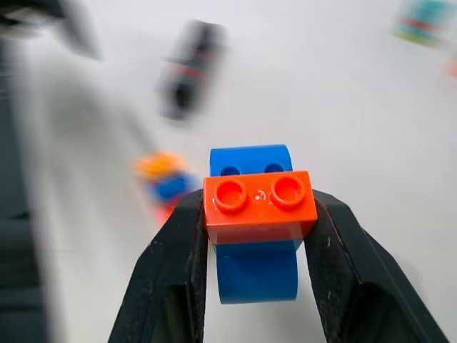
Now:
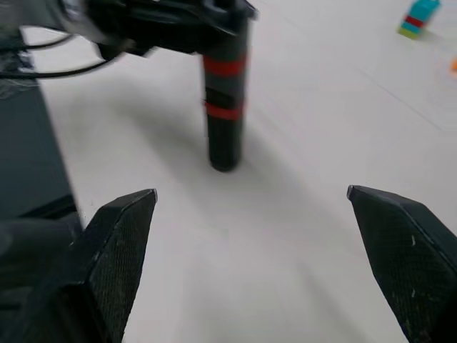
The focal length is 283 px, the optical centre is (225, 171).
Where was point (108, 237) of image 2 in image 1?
on the gripper
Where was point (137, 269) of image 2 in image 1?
on the gripper
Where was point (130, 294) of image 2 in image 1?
on the gripper
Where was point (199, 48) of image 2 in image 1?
moved
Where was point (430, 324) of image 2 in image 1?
on the gripper
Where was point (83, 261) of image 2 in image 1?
on the gripper
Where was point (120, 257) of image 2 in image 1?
on the gripper
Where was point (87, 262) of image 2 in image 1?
on the gripper
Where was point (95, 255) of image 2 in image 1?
on the gripper
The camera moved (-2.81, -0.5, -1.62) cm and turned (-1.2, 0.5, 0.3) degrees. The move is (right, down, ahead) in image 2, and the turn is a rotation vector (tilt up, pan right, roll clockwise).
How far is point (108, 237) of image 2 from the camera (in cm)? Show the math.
Match in image 1: it moves with the camera, so can't triangulate
Depth by eye ≈ 6.5 cm
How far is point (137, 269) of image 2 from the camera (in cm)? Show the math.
Match in image 1: it moves with the camera, so can't triangulate
Depth by eye ≈ 8.0 cm
